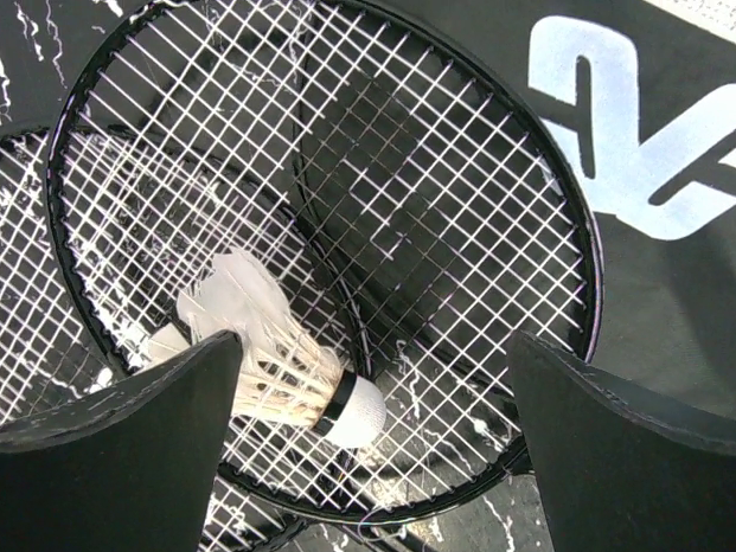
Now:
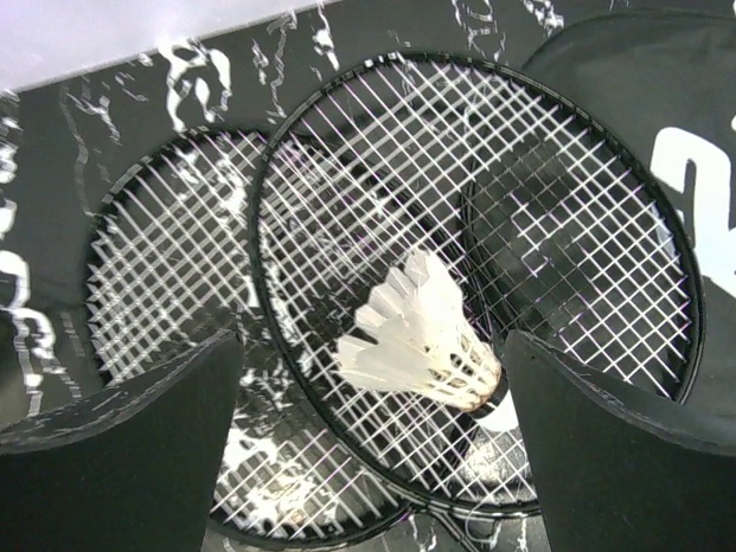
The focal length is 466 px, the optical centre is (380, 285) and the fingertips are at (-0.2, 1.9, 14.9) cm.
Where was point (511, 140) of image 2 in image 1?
[343, 73]
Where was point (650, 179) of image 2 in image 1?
[517, 105]
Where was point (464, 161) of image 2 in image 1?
[292, 111]
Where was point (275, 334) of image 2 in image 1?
[119, 365]
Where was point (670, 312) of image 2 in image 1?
[559, 274]
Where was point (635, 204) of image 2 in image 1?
[504, 141]
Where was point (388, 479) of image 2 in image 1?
[273, 502]
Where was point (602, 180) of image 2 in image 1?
[458, 117]
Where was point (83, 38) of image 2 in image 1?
out of view
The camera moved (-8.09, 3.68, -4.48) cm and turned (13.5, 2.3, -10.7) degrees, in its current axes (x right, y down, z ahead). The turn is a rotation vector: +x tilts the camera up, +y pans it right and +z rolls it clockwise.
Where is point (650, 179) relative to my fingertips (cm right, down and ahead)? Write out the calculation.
In image 1: (517, 105)
Lens distortion: small
Without the rotation = (517, 105) rotated by (-13.5, -2.3, 10.7) degrees = (509, 248)
Shift in x = 509 − 650 = -141 px
Pixels from centre = 509 − 380 = 129 px
Depth = (focal length × move right − pixels from centre × move ahead) ÷ shift = (466 × (-8.09) − 129 × (-4.48)) ÷ (-141) = (-3769.94 − (-577.92)) ÷ (-141) = -3192.02 ÷ (-141) = 22.6 cm
Right of the camera ≈ 13.3 cm
Down from the camera ≈ -5.2 cm
From the fingertips = (right, down, depth) − fingertips = (13.3, -5.2, 22.6) − (-0.2, 1.9, 14.9) = (13.5, -7.1, 7.7) cm
Would closing now pinch that exact spot? no
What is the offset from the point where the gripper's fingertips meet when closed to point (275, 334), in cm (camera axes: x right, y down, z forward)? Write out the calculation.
In image 1: (119, 365)
Lens distortion: small
Without the rotation = (119, 365) rotated by (-13.5, -2.3, 10.7) degrees = (55, 430)
Shift in x = 55 − 275 = -220 px
Pixels from centre = 55 − 380 = -325 px
Depth = (focal length × move right − pixels from centre × move ahead) ÷ shift = (466 × (-8.09) − (-325) × (-4.48)) ÷ (-220) = (-3769.94 − 1456) ÷ (-220) = -5225.94 ÷ (-220) = 23.8 cm
Right of the camera = (x − centre x) × depth ÷ focal length = (275 − 380) × 23.8 ÷ 466 = -5.4 cm
Down from the camera = (y − centre y) × depth ÷ focal length = (334 − 285) × 23.8 ÷ 466 = 2.5 cm
From the fingertips = (right, down, depth) − fingertips = (-5.4, 2.5, 23.8) − (-0.2, 1.9, 14.9) = (-5.2, 0.6, 8.9) cm
Would closing now pinch that exact spot? no
